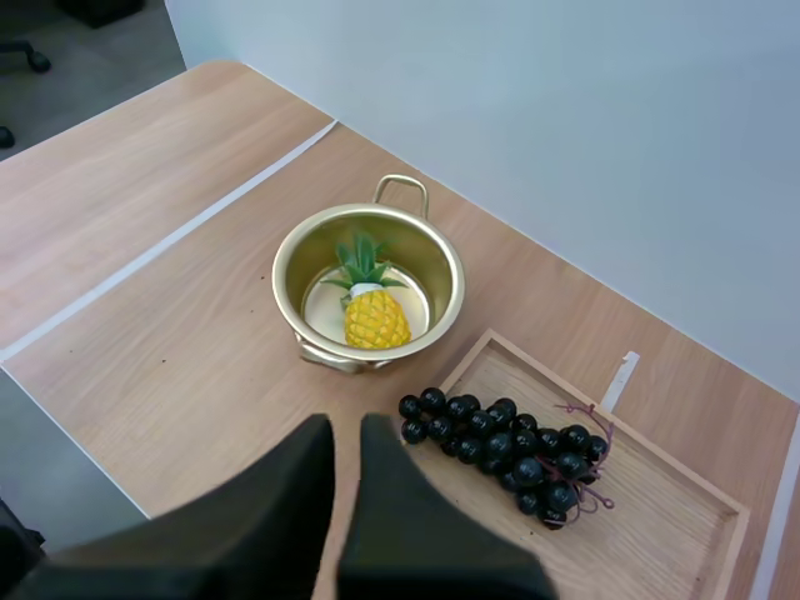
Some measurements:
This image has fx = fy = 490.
Measured from the camera, what are the coordinates of the pineapple along x forward, y right, z down? Please use mm. Answer: 410, -23, 17
